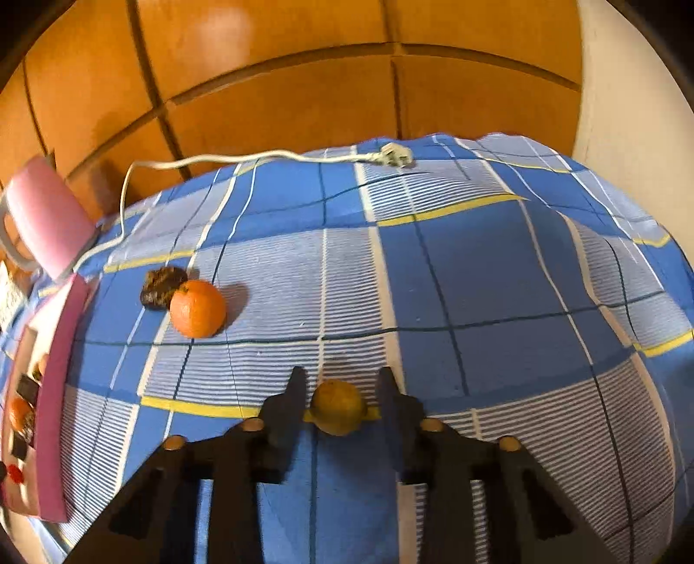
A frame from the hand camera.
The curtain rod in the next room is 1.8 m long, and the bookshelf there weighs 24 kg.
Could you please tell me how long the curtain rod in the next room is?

It is 1.8 m long.

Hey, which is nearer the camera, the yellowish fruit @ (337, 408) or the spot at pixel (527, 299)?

The yellowish fruit @ (337, 408)

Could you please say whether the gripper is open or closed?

The gripper is open.

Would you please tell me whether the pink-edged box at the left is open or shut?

It is open.

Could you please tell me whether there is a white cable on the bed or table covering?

Yes, a white cable runs across the far side of the cloth.

